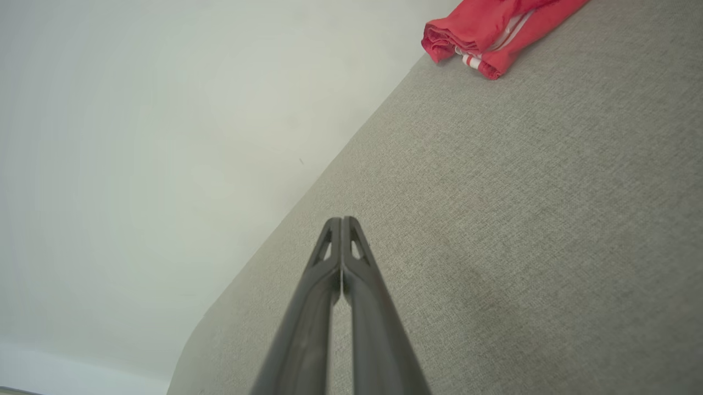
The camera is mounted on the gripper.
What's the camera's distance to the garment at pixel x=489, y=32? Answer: Somewhere near 22.6 centimetres.
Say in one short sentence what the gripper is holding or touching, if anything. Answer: The gripper isn't visibly holding anything.
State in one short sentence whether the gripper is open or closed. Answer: The gripper is closed, or very nearly so, with its fingertips together.
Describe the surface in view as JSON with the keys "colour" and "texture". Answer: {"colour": "grey", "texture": "woven, fabric-like"}
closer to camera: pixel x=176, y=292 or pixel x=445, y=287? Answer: Pixel x=445, y=287 is in front.
